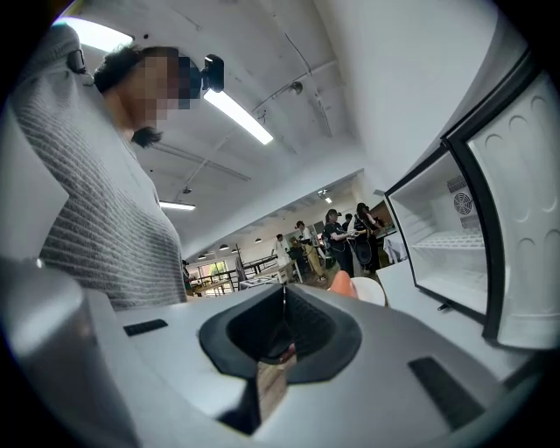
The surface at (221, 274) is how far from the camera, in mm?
3774 millimeters
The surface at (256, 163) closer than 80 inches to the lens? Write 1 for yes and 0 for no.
0
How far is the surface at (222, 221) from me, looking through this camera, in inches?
152.1 inches
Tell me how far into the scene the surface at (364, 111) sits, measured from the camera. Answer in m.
1.444 meters
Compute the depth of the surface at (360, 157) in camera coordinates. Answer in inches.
96.1 inches
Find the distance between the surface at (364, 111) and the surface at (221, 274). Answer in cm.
513.7 centimeters
